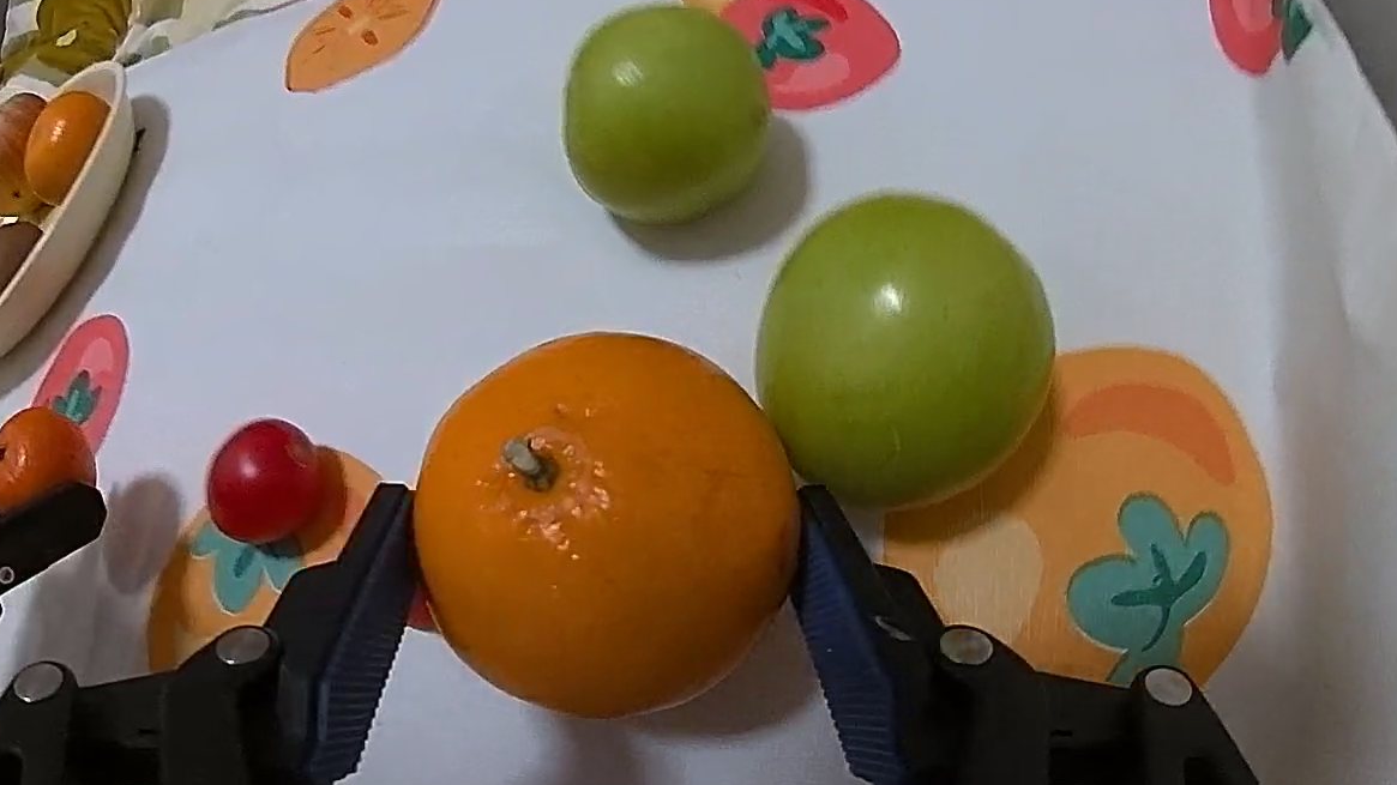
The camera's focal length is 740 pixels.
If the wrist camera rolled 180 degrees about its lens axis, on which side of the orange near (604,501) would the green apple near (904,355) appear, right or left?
left

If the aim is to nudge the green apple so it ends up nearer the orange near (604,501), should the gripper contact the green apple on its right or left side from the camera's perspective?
right

